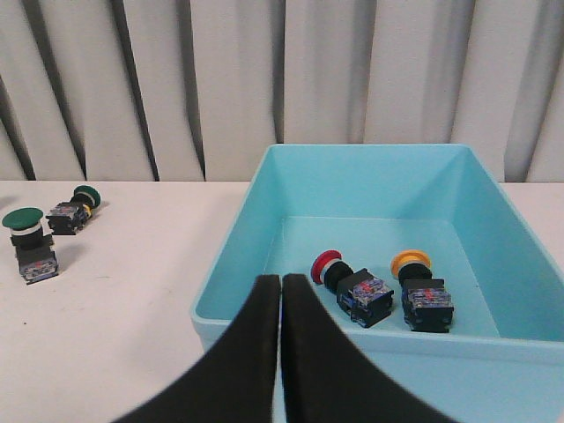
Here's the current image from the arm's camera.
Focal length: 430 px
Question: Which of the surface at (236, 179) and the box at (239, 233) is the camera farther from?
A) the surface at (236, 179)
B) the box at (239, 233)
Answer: A

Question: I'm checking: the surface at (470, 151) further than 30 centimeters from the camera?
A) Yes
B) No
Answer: A

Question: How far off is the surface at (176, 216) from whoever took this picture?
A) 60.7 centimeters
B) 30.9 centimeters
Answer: A

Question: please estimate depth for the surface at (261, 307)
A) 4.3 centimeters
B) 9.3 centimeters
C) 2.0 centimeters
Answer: B

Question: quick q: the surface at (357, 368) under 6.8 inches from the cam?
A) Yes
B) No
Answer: A

